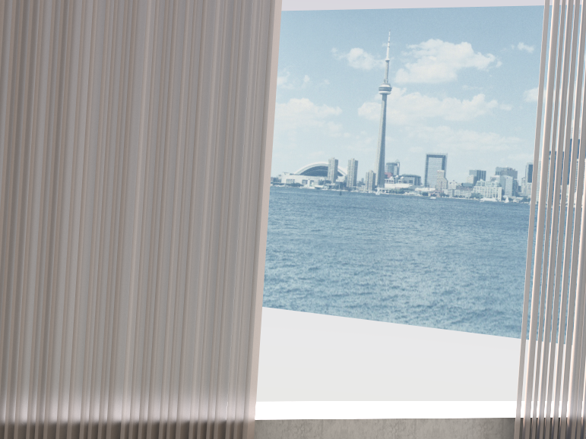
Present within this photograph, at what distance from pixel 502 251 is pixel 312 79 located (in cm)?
1203

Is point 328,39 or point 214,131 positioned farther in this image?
point 328,39

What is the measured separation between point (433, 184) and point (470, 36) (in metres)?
6.90

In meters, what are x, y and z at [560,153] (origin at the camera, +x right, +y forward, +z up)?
(0.93, 2.32, 0.23)

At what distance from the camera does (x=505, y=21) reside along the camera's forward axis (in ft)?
97.0

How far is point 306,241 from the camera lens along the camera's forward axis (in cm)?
3288

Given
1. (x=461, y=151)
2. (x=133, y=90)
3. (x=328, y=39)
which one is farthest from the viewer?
(x=328, y=39)

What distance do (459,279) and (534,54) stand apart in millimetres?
10550

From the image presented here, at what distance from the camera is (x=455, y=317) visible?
100 ft

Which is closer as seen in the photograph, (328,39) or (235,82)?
(235,82)

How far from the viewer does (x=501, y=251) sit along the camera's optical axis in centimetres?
2987

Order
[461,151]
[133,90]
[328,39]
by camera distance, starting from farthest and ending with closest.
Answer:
[328,39] → [461,151] → [133,90]

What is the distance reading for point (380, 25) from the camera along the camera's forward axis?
103 ft

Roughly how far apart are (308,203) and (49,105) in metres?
30.8

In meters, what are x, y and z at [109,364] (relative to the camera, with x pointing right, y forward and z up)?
(-0.56, 2.09, -0.44)

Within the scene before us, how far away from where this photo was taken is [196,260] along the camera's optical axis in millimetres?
2133

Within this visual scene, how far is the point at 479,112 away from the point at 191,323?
97.4ft

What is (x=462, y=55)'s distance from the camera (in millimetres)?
30224

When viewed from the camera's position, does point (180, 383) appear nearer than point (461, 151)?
Yes

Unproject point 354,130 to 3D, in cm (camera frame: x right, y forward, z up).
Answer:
(294, 3196, 426)

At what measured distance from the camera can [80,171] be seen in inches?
80.5

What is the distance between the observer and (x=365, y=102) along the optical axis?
104 feet

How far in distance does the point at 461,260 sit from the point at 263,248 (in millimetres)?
29374
